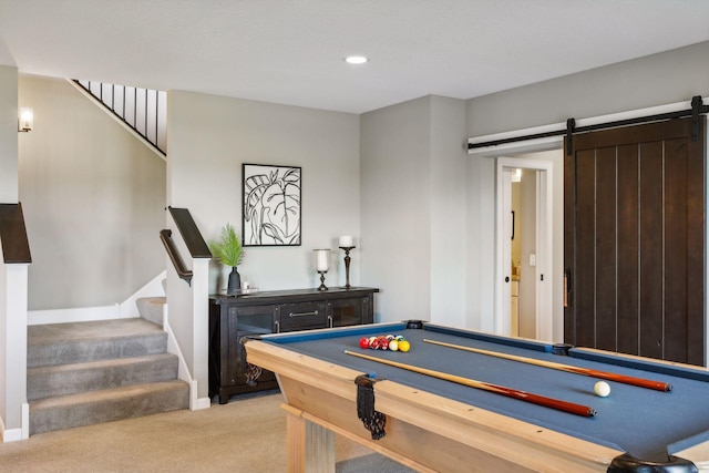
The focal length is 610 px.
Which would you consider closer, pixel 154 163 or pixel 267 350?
pixel 267 350

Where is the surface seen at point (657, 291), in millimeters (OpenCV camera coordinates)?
(1961, 358, 3951)

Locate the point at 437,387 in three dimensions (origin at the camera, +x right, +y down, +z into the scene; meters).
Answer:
(0.29, 0.53, 2.14)

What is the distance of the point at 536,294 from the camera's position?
19.7 feet

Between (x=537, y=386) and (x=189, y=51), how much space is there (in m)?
3.01

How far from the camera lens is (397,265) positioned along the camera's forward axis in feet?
18.1

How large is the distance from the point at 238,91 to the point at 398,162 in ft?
4.99

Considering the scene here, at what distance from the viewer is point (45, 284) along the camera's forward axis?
18.1ft

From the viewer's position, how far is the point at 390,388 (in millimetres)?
2066

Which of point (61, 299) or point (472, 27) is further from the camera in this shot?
point (61, 299)

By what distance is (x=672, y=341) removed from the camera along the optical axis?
3.88m

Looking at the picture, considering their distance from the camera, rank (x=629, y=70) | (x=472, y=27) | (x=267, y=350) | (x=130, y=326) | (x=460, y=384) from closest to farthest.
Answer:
(x=460, y=384), (x=267, y=350), (x=472, y=27), (x=629, y=70), (x=130, y=326)

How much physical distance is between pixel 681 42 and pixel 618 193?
1.01 m

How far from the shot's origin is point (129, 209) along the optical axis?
5.94m

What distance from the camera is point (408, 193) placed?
5.38 meters

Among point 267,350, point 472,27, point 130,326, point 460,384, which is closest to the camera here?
point 460,384

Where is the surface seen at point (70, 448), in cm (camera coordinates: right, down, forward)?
(-174, 129, 373)

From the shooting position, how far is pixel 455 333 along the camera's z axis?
10.5ft

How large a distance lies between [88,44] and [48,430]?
8.24ft

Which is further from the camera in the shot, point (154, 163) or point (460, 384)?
point (154, 163)

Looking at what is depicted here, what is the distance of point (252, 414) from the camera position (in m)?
4.43

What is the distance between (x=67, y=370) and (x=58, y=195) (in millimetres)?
1926

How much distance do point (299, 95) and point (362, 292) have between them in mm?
1804
